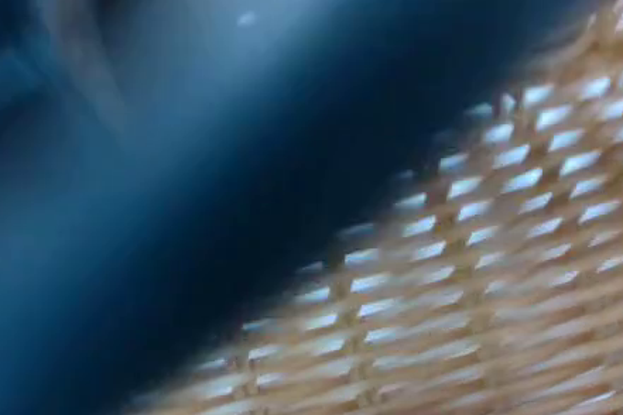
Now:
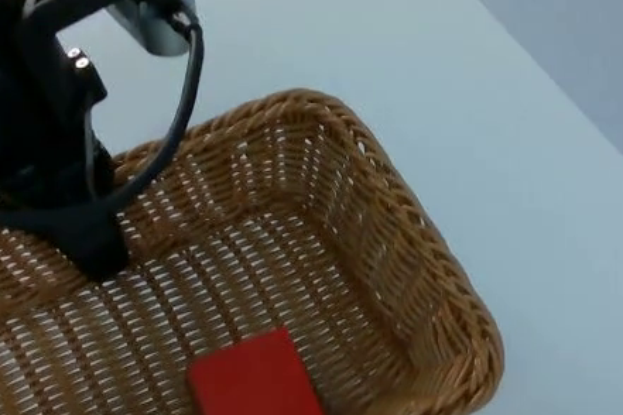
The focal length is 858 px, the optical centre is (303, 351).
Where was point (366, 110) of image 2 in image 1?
out of view
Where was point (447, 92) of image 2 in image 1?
out of view
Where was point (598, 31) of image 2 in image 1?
out of view
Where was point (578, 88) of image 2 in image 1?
out of view
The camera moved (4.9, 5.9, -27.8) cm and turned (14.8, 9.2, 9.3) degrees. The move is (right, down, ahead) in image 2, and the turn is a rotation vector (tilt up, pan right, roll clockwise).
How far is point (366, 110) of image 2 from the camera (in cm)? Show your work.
In image 1: out of view, so can't triangulate
Depth by eye ≈ 70.1 cm
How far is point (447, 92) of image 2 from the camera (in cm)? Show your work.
In image 1: out of view, so can't triangulate
Depth by eye ≈ 72.0 cm
